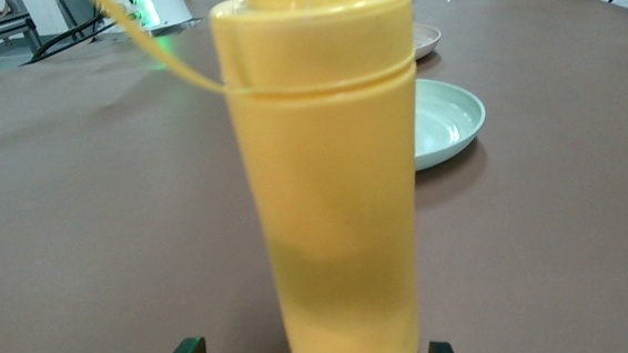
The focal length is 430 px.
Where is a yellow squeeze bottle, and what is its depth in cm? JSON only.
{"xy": [315, 42], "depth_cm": 10.8}
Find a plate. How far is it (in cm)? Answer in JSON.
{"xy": [451, 114], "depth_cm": 42.3}
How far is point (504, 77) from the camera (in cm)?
53.7
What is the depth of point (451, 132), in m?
0.40
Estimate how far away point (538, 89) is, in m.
0.49
